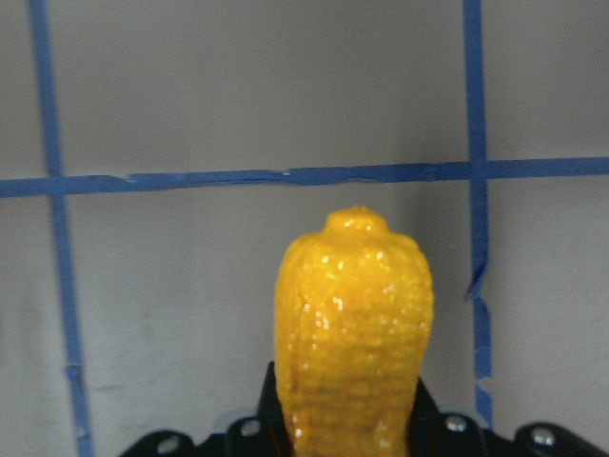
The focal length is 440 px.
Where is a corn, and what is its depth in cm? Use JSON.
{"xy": [354, 294], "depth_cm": 12.2}
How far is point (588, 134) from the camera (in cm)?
23.8
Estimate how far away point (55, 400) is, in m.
0.254
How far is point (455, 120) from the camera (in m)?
0.238
